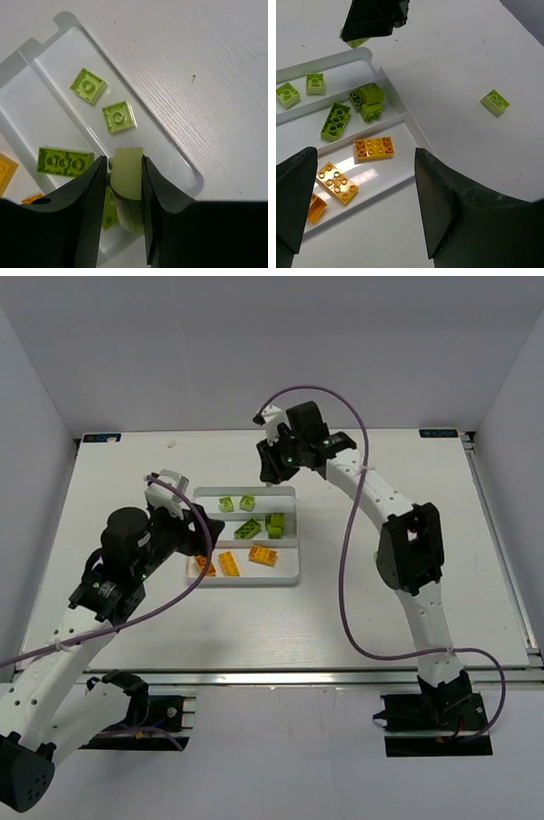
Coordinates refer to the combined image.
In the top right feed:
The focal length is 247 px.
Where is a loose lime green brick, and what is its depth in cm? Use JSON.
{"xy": [495, 100], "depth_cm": 50.7}
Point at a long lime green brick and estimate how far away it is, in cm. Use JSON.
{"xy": [336, 121], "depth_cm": 43.1}
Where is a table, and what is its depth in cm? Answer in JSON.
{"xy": [491, 35], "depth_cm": 63.4}
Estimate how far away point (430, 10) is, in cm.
63.2
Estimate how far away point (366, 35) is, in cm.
33.8
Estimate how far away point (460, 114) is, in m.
0.501
